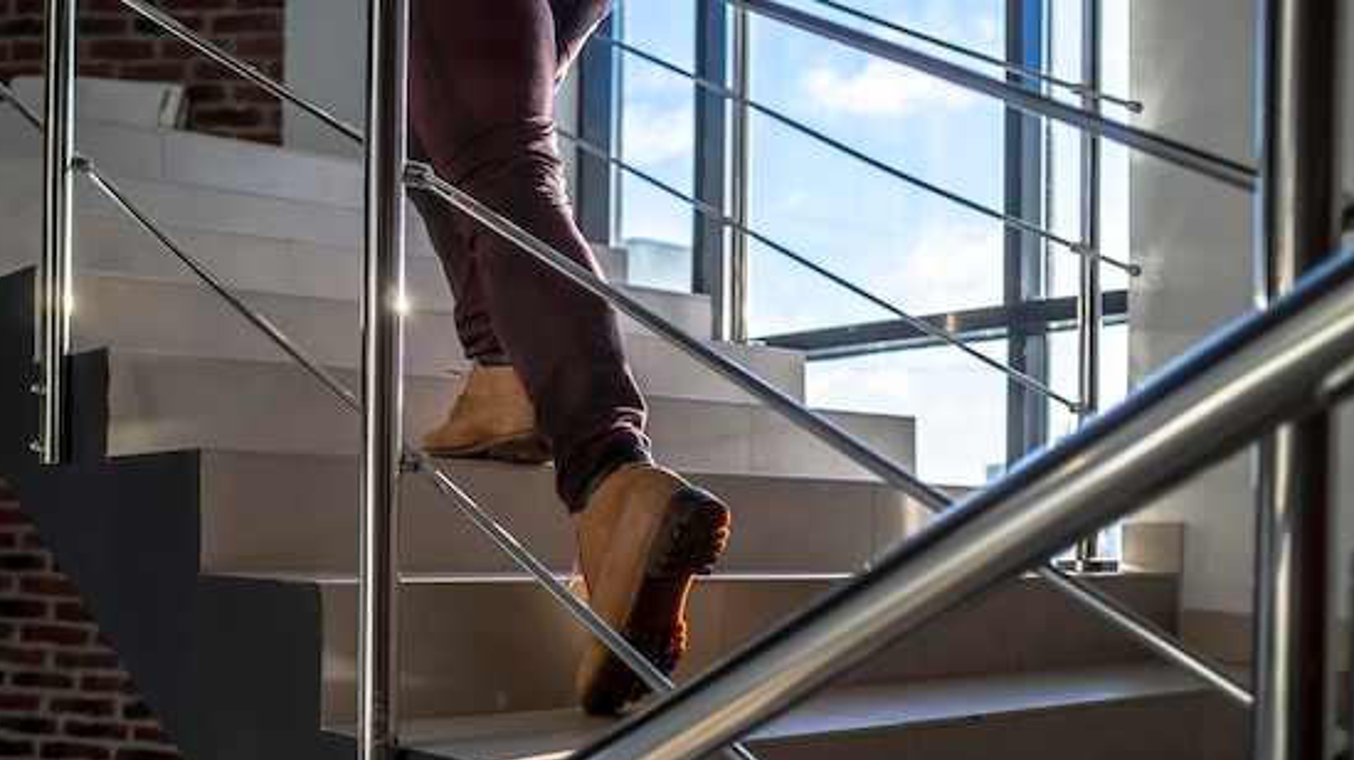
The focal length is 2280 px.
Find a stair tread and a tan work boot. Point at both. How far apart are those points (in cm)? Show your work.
Stair tread: pixel (815, 714), depth ≈ 291.1 cm
Tan work boot: pixel (642, 573), depth ≈ 266.9 cm
Offset in the image plane ≈ 29.0 cm
Depth offset = 291.1 - 266.9 = 24.2 cm
Straight-line distance = √(offset in the image plane² + depth offset²) = √(29.0² + 24.2²) = 37.8 cm
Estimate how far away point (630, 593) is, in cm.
268.6
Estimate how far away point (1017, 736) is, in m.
2.971
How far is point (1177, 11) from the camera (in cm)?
424.6
